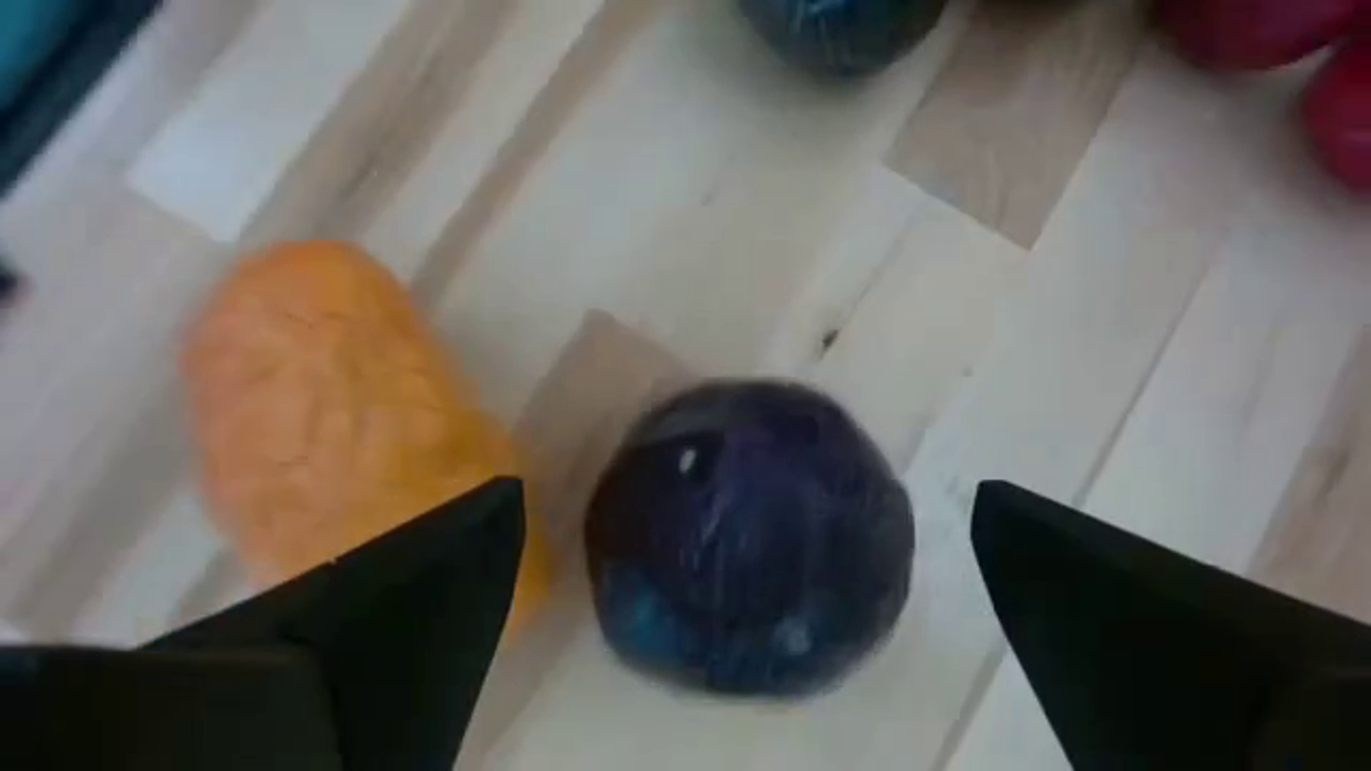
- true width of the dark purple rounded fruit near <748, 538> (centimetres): 6
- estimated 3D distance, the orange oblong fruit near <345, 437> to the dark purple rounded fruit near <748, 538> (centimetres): 7
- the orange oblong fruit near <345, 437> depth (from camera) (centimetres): 12
